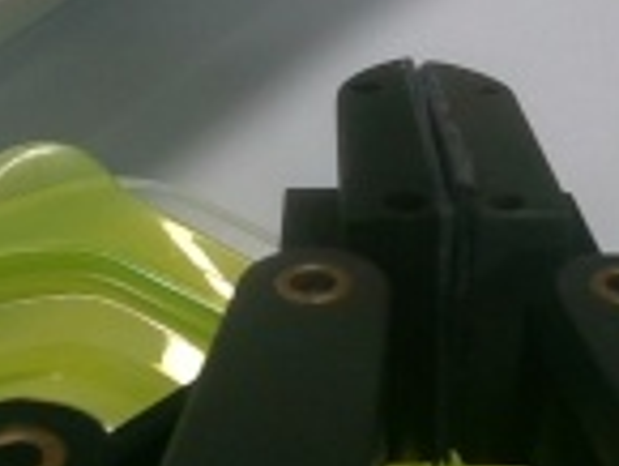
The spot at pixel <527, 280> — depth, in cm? 8.7 centimetres.
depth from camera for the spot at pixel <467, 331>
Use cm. 8.7 centimetres.
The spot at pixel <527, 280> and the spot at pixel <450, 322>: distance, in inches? 0.3 inches.
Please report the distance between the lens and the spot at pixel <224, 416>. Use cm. 6.6 centimetres.
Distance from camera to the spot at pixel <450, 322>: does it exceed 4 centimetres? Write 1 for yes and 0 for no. 1
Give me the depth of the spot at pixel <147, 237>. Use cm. 14.6 centimetres.
